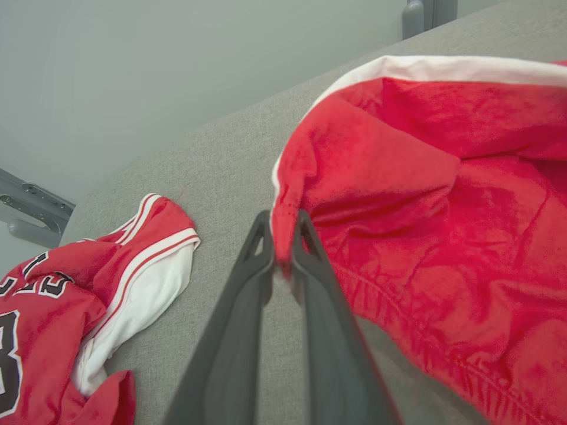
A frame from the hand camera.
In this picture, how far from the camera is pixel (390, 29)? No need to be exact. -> 56 cm.
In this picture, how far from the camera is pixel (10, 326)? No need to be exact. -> 22 cm.
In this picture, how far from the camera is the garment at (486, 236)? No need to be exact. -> 16 cm.
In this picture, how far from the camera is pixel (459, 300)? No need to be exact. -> 15 cm.
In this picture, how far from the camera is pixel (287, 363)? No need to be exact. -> 19 cm.
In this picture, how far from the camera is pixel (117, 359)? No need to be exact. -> 23 cm.
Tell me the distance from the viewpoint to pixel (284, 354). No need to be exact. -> 19 cm.
